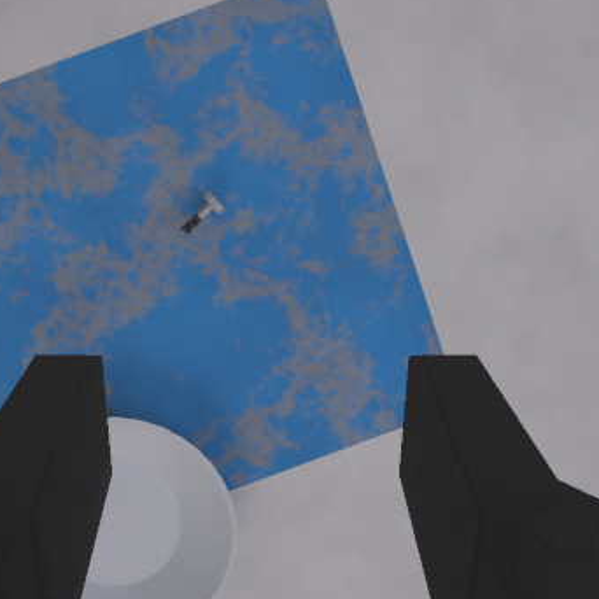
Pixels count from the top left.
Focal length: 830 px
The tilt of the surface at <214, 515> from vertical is 56°.
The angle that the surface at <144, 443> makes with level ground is 34°.
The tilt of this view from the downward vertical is 13°.
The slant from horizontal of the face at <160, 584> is 30°.
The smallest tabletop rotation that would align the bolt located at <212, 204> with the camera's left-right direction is 43°.
